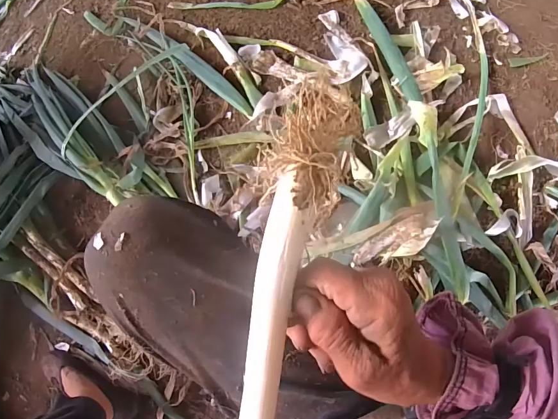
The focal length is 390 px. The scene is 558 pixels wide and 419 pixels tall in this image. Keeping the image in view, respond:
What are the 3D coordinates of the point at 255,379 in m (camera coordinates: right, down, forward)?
(-0.016, 0.092, 0.202)

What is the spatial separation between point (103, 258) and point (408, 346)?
9.17 inches

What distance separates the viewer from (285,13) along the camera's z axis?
80.5cm

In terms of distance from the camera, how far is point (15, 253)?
70.4 cm

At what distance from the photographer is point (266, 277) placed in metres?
0.20

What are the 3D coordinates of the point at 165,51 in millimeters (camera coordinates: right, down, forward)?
(-255, -337, 773)

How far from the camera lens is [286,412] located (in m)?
0.29

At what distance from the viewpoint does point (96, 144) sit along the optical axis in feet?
2.43

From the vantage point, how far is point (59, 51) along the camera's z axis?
85.7 cm

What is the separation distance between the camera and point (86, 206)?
29.69 inches

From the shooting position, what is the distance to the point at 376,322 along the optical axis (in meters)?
0.19

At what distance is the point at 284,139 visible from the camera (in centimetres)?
72.0

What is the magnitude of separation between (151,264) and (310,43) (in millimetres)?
648

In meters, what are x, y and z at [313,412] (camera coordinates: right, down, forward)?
(0.022, 0.162, 0.287)

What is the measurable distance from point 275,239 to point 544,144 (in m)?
0.77
